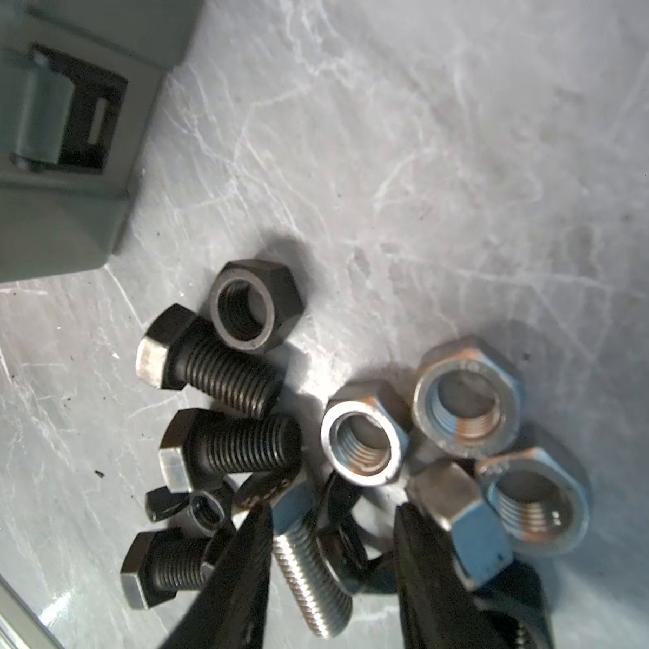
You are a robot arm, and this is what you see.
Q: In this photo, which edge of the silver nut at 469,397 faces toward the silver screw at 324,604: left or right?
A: left
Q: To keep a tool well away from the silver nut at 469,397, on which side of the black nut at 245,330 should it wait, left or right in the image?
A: left
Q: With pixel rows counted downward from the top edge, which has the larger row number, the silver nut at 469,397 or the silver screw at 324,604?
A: the silver screw
